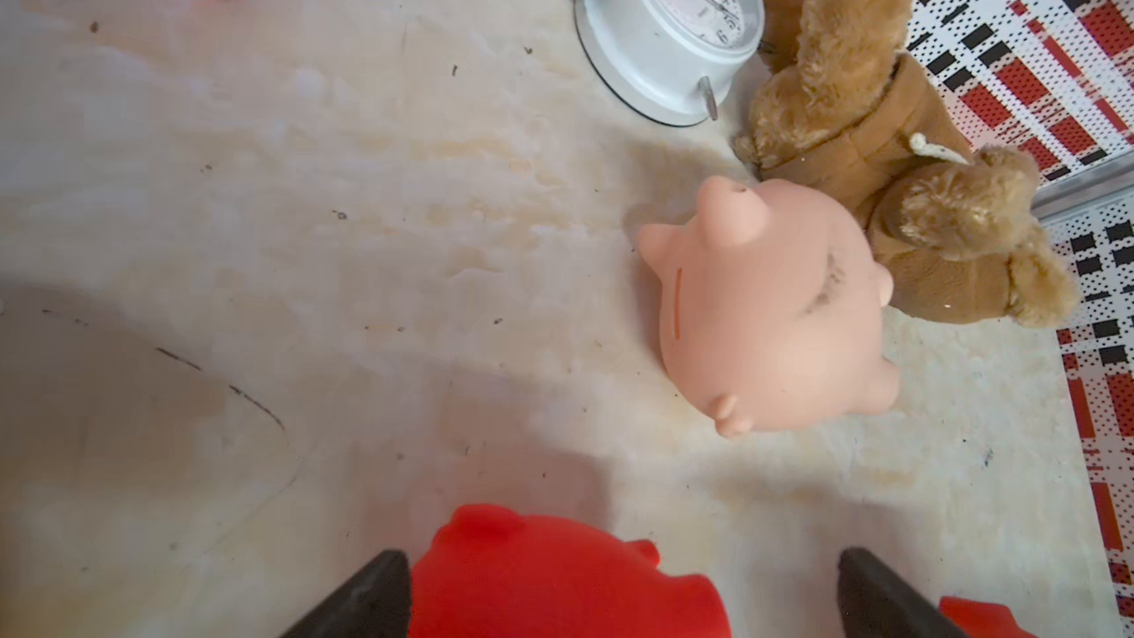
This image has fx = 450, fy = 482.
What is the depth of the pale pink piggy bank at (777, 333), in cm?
18.0
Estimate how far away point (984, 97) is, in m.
0.503
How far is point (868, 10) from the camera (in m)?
0.227
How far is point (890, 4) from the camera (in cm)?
22.5
